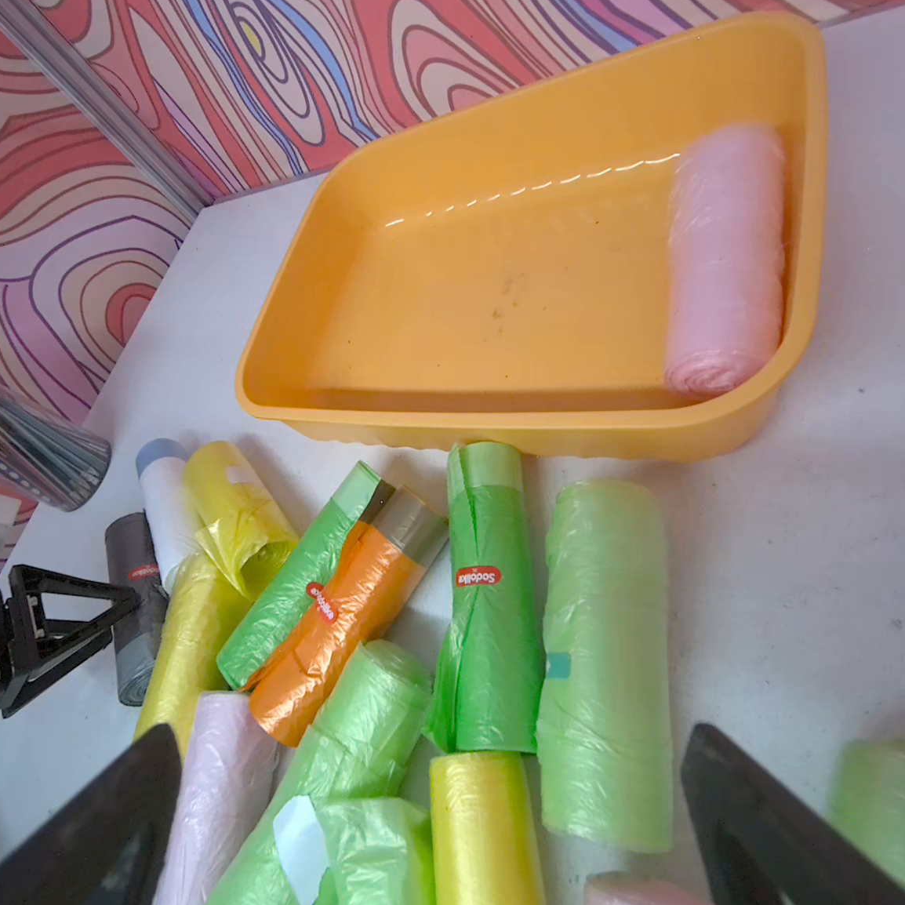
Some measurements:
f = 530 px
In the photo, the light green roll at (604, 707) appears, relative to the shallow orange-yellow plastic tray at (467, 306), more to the right.
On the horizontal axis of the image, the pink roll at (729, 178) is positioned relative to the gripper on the right.
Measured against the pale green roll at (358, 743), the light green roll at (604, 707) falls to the right in the image.
